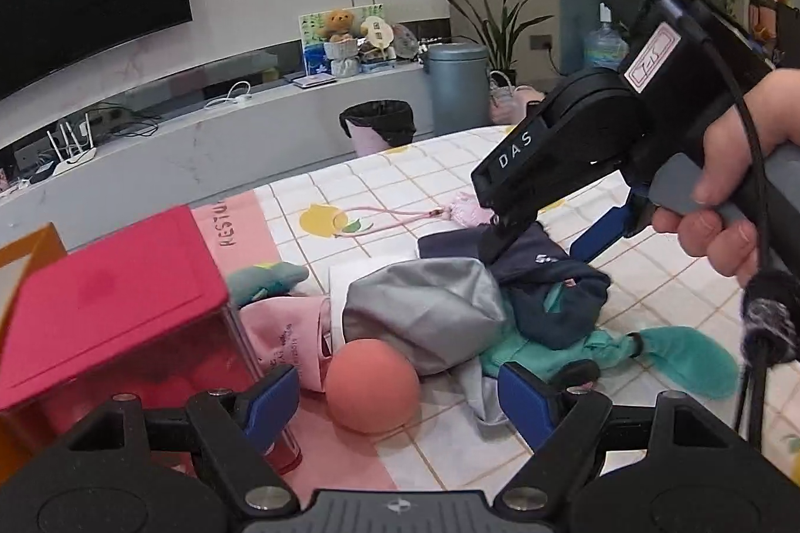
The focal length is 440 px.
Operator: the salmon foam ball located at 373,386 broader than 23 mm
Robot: yes
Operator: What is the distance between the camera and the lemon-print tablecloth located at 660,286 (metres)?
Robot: 0.283
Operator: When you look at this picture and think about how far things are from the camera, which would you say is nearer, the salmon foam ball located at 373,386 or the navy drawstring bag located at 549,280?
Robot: salmon foam ball
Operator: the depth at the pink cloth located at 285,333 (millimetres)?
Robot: 240
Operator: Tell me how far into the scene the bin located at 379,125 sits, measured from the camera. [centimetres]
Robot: 136.3
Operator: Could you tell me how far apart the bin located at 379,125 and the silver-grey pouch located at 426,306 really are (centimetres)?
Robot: 124.2
